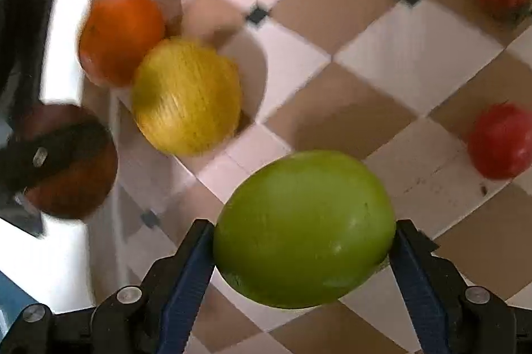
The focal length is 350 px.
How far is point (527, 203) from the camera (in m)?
0.13
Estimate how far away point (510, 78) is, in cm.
13.2
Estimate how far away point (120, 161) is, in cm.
22.1
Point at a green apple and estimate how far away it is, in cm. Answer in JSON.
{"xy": [305, 230], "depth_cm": 9.0}
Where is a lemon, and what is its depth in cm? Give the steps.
Position in the image: (186, 91)
Endpoints: (179, 154), (193, 42)
Size in pixels = sqrt((193 - 179)**2 + (154 - 42)**2) = 113 px
True size ~ 5.1 cm
Depth = focal length * true size / size in pixels = 350 * 5.1 / 113 = 15.8 cm
